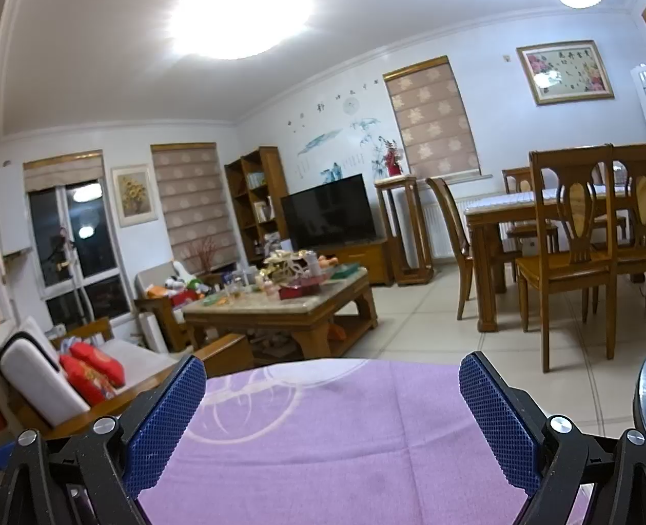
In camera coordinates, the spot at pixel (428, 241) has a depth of 325 centimeters.
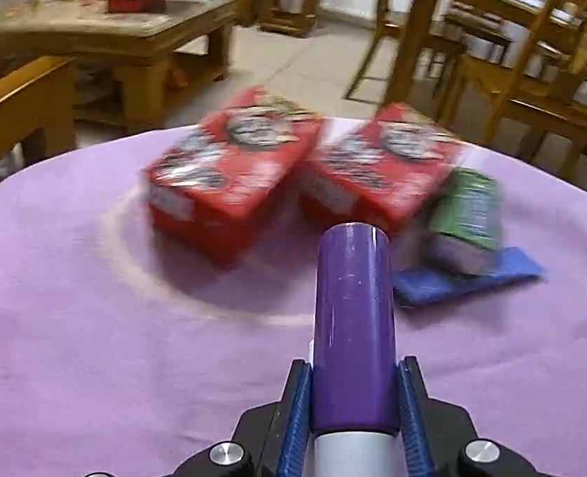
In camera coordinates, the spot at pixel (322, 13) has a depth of 312 centimeters.
